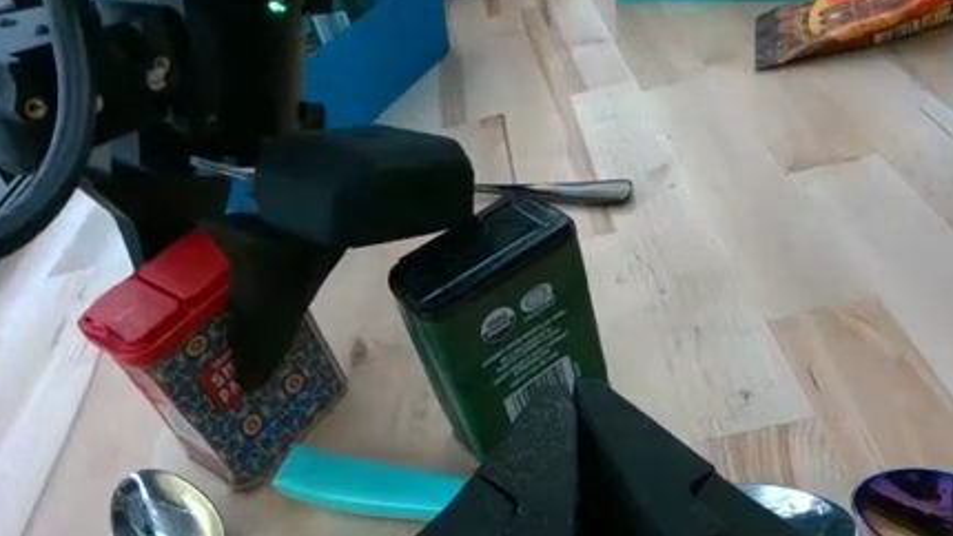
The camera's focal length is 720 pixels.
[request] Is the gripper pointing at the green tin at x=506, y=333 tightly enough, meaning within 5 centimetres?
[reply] yep
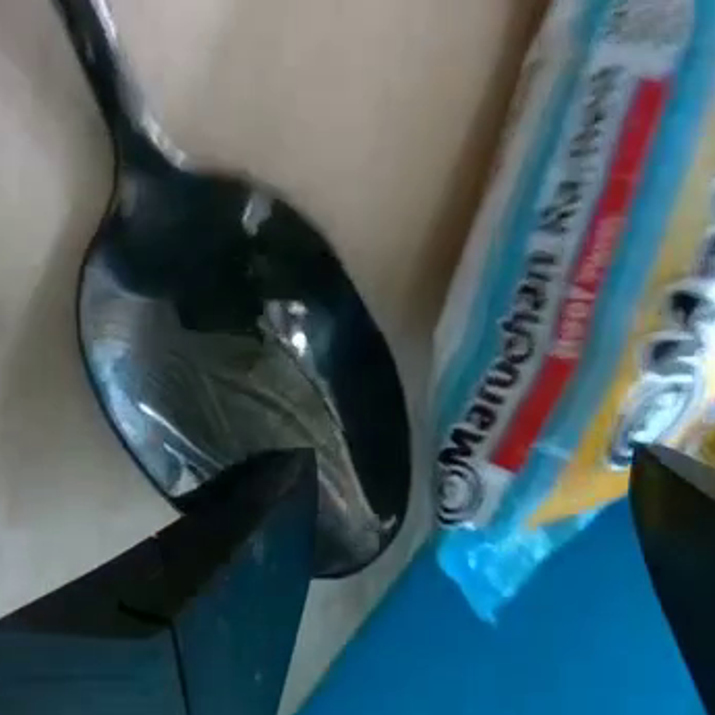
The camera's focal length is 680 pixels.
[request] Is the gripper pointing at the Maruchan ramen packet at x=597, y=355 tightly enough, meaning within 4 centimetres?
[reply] yep
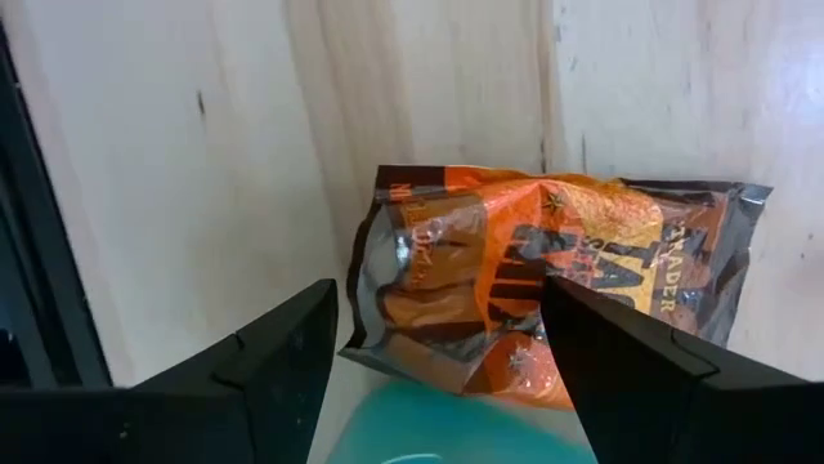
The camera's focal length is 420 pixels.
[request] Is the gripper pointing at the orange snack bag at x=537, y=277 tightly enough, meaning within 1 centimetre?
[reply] nope
